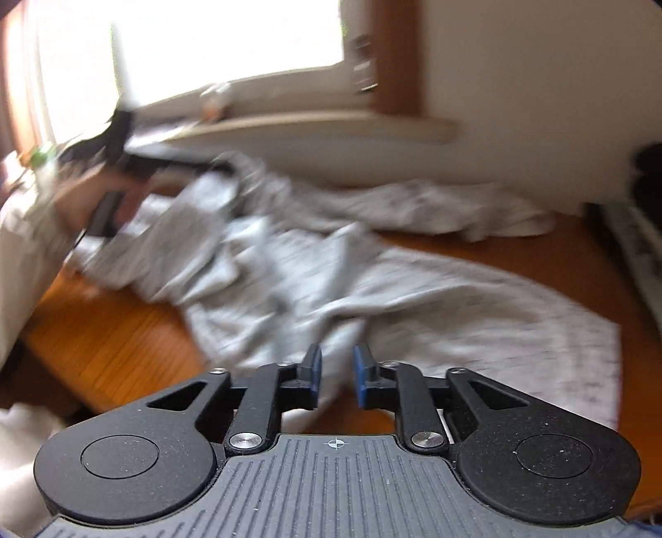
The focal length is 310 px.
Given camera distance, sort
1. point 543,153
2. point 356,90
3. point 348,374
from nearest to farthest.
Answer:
point 348,374
point 543,153
point 356,90

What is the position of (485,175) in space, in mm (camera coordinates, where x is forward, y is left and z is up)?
(391, -209, 145)

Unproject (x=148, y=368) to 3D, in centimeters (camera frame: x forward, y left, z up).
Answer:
(23.5, 17.4, -8.3)

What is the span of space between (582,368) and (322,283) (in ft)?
0.814

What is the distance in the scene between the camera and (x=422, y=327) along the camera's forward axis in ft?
0.827

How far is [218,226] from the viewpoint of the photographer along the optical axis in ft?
1.106

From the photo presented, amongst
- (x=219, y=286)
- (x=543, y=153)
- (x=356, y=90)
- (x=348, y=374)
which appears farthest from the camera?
(x=356, y=90)

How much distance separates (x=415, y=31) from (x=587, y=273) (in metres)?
0.368

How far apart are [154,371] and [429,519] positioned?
26.9 centimetres

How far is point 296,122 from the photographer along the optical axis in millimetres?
400

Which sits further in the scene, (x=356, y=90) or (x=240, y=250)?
(x=356, y=90)

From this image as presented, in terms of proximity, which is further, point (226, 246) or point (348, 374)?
point (226, 246)

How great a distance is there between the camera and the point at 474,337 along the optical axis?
0.235m

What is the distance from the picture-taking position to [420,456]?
55 millimetres

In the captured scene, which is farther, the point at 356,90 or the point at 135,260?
the point at 356,90

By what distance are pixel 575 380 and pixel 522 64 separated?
14.46 inches

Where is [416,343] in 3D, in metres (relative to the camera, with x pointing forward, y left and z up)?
(0.242, -0.063, -0.053)

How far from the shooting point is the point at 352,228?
0.356 m

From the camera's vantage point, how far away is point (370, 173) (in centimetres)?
44.6

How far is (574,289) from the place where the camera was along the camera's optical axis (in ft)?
0.902

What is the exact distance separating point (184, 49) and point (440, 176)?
0.612 meters

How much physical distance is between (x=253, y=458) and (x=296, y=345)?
19.3 cm

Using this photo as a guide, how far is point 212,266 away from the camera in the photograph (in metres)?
0.313
